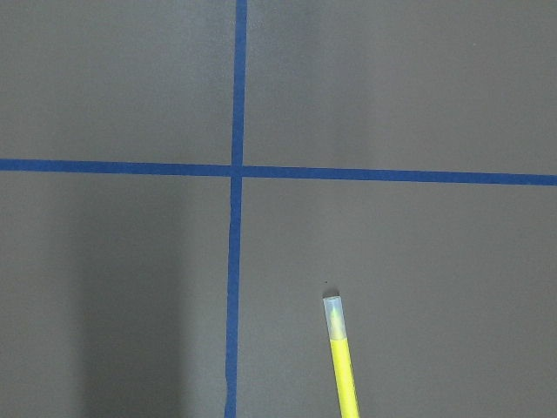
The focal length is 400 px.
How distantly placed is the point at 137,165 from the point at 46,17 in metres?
0.152

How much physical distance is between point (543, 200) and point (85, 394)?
0.451m

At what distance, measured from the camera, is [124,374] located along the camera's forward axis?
0.346 metres

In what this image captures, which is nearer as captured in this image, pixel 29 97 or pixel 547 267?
pixel 29 97

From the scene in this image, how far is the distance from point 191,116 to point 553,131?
343 mm

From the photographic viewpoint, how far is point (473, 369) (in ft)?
1.217

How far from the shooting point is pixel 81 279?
346 mm

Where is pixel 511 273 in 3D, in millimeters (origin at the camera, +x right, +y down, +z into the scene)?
(219, 62, 377)

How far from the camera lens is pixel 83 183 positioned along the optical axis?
1.144 ft

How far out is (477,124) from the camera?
0.378 m

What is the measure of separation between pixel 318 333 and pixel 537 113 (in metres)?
0.295

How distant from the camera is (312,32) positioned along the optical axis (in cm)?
36.9

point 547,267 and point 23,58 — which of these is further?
point 547,267

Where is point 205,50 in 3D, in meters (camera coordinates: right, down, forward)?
(-0.065, -0.141, 0.361)

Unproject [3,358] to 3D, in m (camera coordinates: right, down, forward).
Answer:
(-0.233, 0.128, 0.339)

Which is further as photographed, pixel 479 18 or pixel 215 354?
pixel 479 18

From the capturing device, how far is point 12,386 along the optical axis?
1.111ft

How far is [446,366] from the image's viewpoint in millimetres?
369

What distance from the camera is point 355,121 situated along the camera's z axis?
0.369 meters

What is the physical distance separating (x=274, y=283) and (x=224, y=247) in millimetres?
55

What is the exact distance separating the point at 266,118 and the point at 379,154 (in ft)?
0.355
